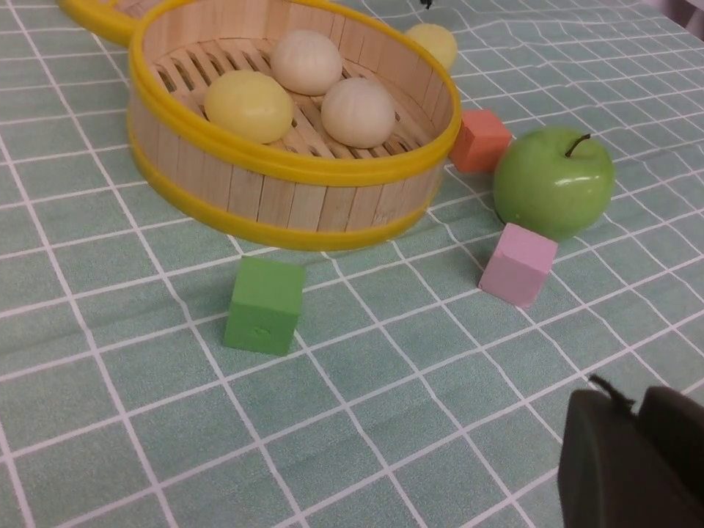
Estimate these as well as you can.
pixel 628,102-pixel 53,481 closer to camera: pixel 53,481
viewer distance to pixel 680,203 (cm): 55.7
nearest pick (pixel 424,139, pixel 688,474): pixel 688,474
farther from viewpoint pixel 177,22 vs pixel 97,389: pixel 177,22
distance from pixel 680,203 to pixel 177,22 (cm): 42.6
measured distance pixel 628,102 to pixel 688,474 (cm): 66.8
